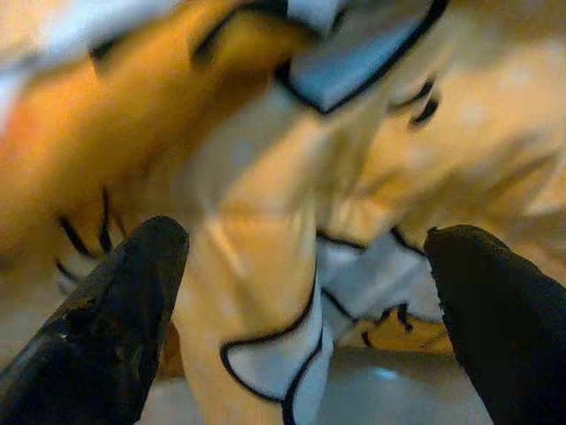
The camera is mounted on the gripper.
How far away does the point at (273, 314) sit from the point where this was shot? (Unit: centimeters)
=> Looks like 15.7 centimeters.
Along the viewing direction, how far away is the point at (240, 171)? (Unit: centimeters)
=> 14.5 centimeters.
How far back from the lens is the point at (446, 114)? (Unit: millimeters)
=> Close to 157 millimeters.
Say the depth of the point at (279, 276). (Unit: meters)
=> Somewhere near 0.152 meters.
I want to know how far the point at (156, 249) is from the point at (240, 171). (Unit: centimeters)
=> It comes to 6.7 centimeters.
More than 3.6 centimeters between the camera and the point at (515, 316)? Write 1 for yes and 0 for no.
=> 1
